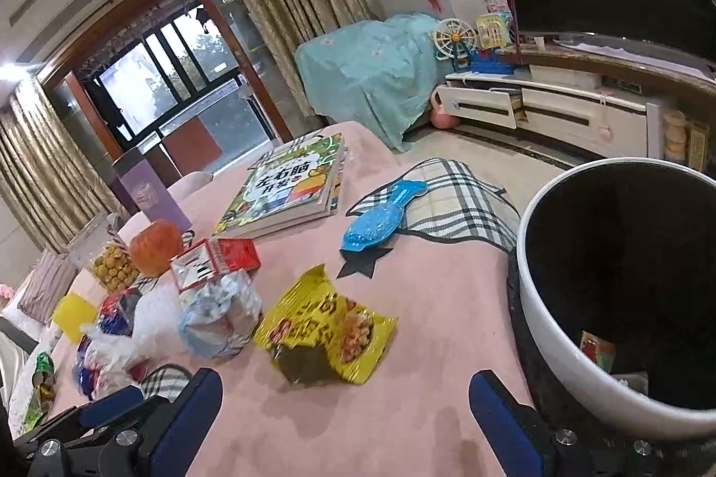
Input: With respect to the yellow snack wrapper at x=318, y=336, what is the relative position of the book at x=287, y=190 along the camera's left/right, up/down and forward/back axes?
[A] left by 5.5 cm, down by 13.6 cm, forward by 20.9 cm
[B] right by 5.5 cm, up by 13.6 cm, forward by 20.9 cm
[C] left by 5.5 cm, up by 13.6 cm, forward by 20.9 cm
[D] right by 5.5 cm, down by 13.6 cm, forward by 20.9 cm
Output: C
Input: Would a 4.9 cm gap between the fingers be wide enough for the yellow snack wrapper?
[A] No
[B] Yes
Output: A
